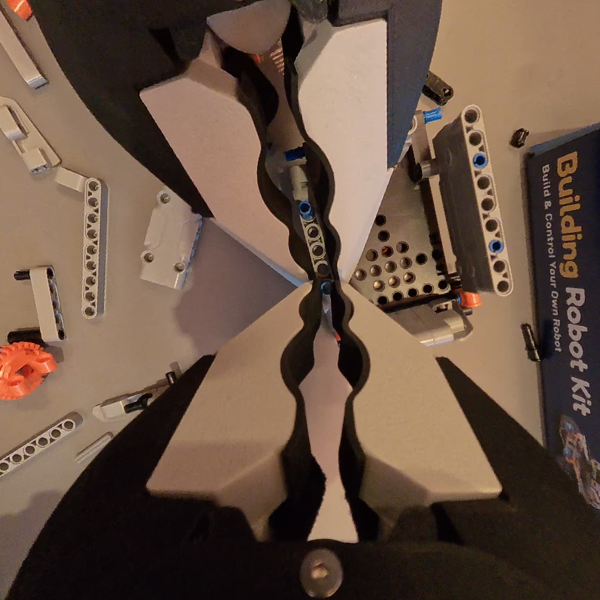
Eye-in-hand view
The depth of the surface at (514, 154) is 21.6 cm.
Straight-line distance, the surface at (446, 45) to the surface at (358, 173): 15.0 cm.
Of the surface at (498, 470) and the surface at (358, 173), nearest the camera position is the surface at (498, 470).
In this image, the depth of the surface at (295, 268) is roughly 14.4 cm.
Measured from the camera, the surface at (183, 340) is 21.3 cm away.
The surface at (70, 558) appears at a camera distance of 5.5 cm.
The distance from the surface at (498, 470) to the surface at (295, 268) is 9.9 cm.
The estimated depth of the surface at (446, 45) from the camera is 20.9 cm.
